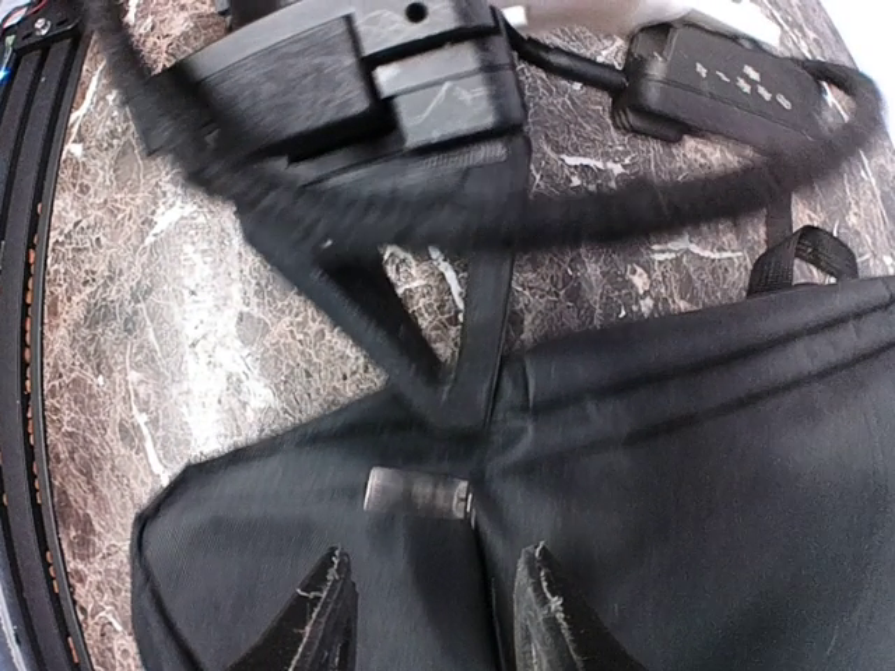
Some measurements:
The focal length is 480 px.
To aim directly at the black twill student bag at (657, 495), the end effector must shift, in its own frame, down.
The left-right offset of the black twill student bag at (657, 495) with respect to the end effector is 9.9 centimetres to the right.
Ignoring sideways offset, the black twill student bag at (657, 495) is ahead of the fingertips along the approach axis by 8.0 centimetres.
